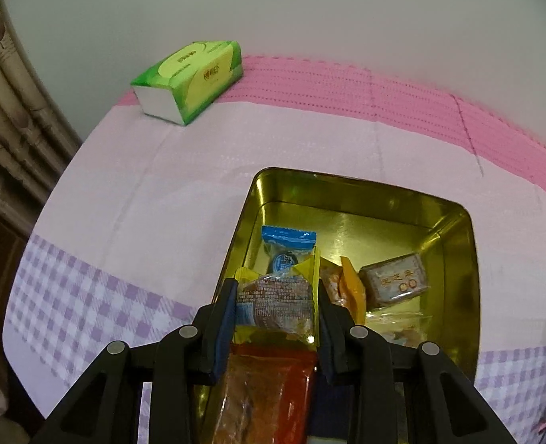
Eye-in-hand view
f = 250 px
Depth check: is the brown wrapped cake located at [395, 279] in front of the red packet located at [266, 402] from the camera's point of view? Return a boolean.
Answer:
false
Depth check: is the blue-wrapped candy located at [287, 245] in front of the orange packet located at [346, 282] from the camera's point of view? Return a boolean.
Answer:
false
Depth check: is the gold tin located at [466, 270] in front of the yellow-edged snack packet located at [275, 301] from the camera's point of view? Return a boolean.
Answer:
false
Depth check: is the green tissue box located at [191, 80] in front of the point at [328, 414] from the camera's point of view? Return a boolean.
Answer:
false
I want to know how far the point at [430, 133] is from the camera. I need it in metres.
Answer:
0.268
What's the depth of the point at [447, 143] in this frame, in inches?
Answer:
10.2
